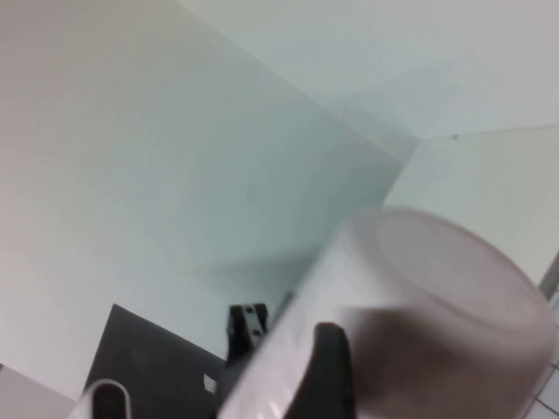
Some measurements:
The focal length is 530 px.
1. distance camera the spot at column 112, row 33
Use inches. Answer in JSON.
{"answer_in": 40.4}
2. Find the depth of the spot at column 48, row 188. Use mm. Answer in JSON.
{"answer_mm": 1066}
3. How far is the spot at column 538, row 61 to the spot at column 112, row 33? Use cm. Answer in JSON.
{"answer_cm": 76.1}
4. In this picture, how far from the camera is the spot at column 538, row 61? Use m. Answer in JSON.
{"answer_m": 0.611}
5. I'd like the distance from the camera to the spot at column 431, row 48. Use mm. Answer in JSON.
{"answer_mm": 708}
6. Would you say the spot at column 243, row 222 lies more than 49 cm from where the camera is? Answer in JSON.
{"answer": true}
